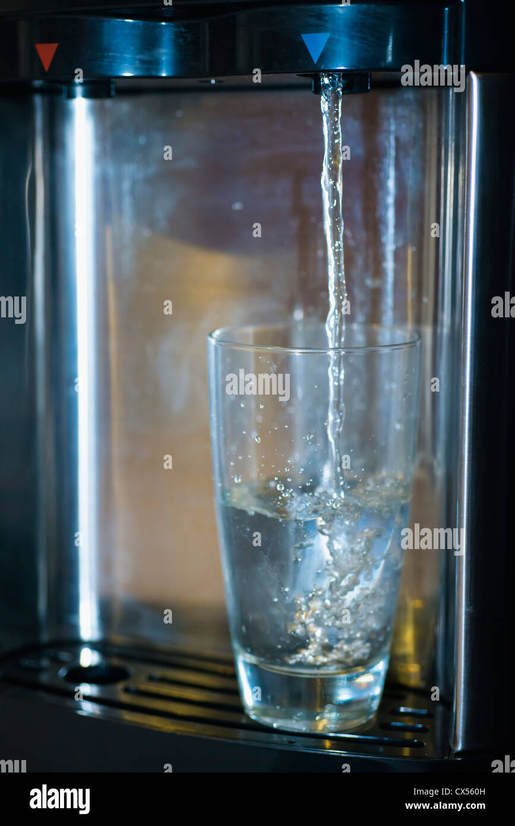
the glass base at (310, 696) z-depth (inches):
21.9
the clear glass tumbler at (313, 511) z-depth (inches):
21.6
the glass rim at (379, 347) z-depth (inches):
21.5
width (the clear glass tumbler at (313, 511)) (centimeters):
6.8
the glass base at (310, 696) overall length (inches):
2.0
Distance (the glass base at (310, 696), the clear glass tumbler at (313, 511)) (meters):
0.068
